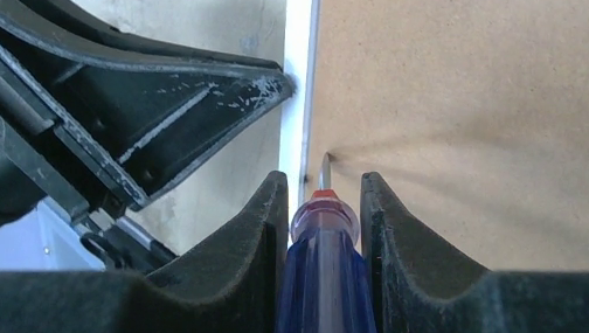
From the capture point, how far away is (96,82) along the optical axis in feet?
0.685

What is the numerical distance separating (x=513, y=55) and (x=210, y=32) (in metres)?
0.183

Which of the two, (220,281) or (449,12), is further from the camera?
(449,12)

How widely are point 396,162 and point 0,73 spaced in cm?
15.8

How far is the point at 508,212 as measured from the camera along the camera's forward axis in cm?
18.2

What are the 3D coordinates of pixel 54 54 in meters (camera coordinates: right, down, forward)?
(-0.092, -0.043, 0.199)

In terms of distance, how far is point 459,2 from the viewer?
0.172 meters

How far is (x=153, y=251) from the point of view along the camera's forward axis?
1.408ft

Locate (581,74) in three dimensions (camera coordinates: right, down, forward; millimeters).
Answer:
(89, -29, 149)

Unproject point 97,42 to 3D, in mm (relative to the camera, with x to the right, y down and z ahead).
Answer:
(-86, -54, 225)

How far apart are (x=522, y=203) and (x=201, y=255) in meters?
0.132

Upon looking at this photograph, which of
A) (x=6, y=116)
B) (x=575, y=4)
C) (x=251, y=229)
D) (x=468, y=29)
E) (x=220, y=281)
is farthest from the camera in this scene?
(x=6, y=116)

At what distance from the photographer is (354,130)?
0.227 meters

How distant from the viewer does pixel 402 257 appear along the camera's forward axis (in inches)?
3.32

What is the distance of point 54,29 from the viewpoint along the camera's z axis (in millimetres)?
200

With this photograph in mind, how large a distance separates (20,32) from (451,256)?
0.173 m

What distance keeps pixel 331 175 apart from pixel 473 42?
0.100m

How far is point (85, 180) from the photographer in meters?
0.216

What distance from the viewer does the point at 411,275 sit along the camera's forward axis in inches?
2.97

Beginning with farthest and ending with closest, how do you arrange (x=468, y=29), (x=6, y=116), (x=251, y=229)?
(x=6, y=116) → (x=468, y=29) → (x=251, y=229)

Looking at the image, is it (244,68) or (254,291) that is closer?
(254,291)

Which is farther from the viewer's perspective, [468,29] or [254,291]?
[468,29]
